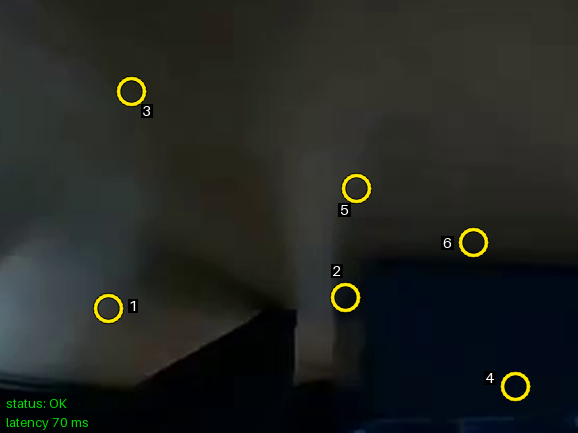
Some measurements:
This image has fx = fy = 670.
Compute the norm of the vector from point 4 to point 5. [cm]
3.6 cm
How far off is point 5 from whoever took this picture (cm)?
6.6 cm
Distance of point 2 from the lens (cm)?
10.2 cm
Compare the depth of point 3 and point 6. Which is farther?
Point 6
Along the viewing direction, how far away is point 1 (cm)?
11.2 cm
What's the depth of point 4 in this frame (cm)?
8.1 cm
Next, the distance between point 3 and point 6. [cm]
4.5 cm
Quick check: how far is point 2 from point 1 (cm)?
3.8 cm
